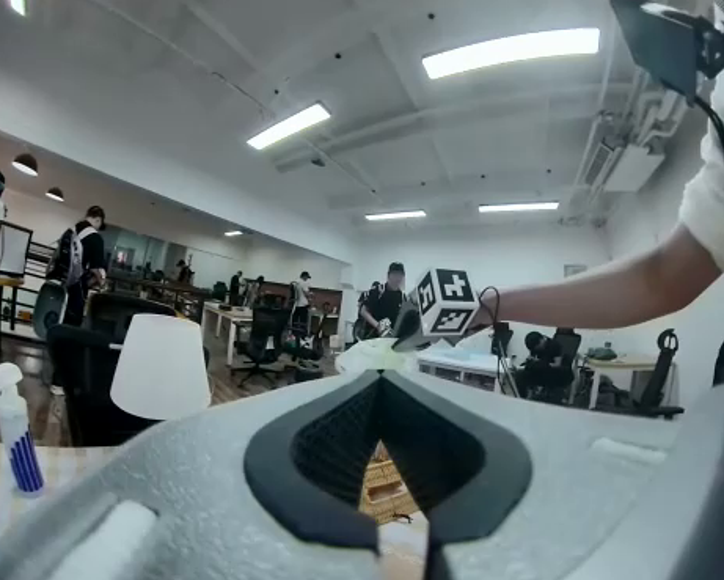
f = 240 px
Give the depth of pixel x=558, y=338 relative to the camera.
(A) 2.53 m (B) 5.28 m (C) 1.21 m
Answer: A
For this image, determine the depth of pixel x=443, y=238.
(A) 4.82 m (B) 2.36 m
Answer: A
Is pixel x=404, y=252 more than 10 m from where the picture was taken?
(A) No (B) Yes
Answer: A
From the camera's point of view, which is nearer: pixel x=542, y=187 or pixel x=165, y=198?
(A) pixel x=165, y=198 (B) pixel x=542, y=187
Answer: A
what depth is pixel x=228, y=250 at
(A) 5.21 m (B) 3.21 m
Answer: A
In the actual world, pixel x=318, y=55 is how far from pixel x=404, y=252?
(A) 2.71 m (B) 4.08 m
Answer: B
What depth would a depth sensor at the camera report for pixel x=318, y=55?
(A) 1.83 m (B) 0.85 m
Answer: A
